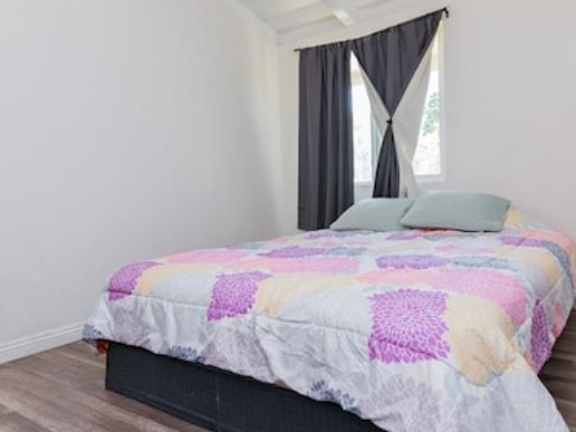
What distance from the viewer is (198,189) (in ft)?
11.4

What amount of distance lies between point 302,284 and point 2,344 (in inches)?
74.9

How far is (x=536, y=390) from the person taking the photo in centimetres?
97

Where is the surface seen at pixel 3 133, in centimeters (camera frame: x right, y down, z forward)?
(-151, -45, 240)

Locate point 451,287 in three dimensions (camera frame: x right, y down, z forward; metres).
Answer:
(0.50, 0.21, 1.24)

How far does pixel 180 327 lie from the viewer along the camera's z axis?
62.4 inches

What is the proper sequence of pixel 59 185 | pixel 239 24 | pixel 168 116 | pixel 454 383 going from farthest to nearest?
1. pixel 239 24
2. pixel 168 116
3. pixel 59 185
4. pixel 454 383

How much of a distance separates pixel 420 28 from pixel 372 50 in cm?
44

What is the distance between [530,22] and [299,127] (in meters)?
2.09

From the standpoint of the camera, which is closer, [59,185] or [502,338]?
[502,338]

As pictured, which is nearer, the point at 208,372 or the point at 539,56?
the point at 208,372

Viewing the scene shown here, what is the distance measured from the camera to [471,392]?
93 centimetres

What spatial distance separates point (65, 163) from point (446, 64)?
8.99 feet

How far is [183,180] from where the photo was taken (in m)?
3.34

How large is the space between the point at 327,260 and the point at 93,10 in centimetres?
230

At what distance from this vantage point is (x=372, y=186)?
358 centimetres

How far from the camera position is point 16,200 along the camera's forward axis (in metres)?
2.46

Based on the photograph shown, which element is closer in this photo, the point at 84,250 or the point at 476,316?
the point at 476,316

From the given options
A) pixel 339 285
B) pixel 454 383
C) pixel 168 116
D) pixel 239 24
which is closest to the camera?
pixel 454 383

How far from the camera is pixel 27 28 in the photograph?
8.10 ft

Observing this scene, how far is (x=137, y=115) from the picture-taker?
3.01m

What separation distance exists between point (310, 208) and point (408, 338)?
2.90m

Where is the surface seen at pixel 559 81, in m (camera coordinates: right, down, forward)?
(1.86, -0.92, 2.61)
